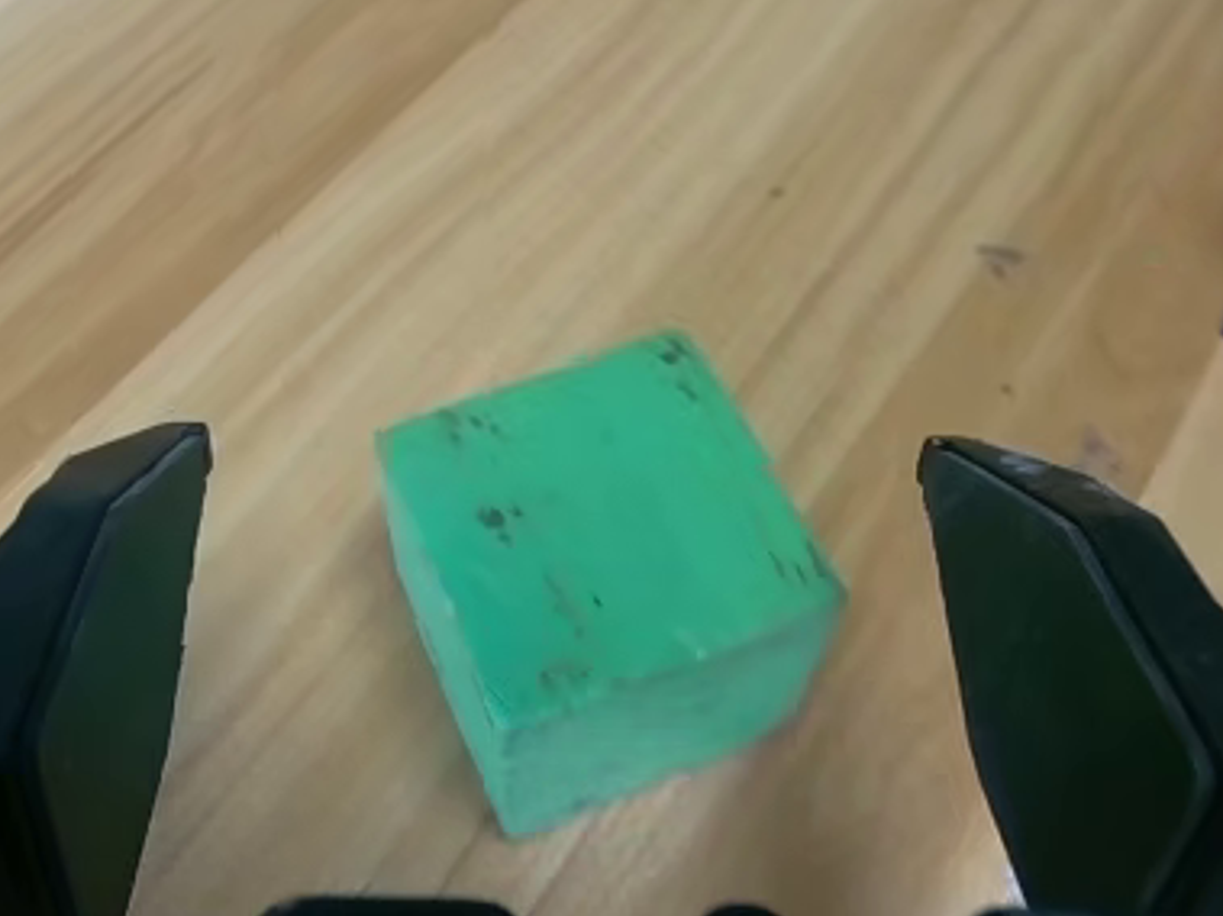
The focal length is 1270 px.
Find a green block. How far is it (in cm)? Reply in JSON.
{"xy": [601, 572], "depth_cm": 13.5}
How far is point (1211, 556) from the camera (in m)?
0.177
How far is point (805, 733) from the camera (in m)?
0.164
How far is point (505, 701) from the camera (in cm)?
12.8
